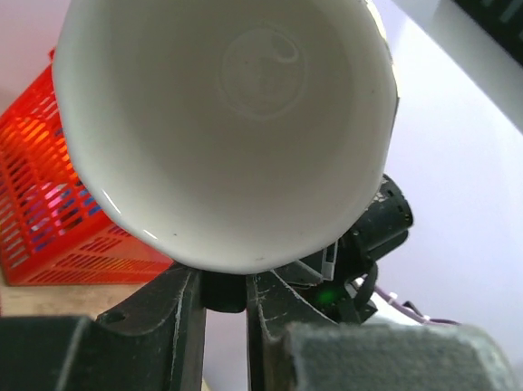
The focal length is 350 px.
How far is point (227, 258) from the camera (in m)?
0.095
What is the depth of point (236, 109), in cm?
10.8
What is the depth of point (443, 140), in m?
0.811
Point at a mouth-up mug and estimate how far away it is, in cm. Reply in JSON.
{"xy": [227, 97], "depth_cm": 10.7}
